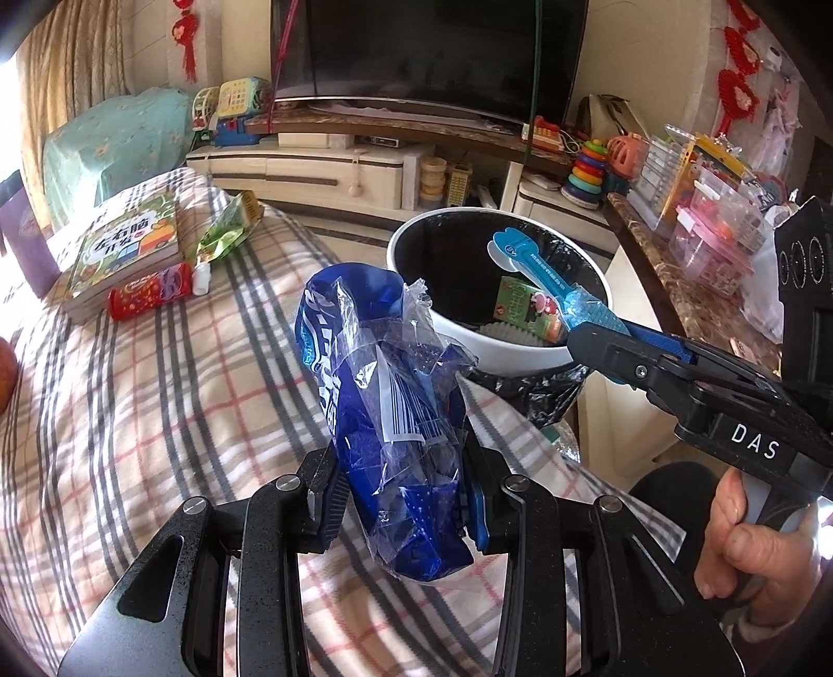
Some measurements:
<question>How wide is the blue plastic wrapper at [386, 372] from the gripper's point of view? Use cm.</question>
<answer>3.8cm.</answer>
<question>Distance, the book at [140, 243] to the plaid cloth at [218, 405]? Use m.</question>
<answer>0.244m.</answer>
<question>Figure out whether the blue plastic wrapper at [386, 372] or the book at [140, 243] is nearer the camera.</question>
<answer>The blue plastic wrapper.</answer>
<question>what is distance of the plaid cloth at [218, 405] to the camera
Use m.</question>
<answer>0.177m.</answer>
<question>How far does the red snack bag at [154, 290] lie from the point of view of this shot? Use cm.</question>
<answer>21.7cm.</answer>
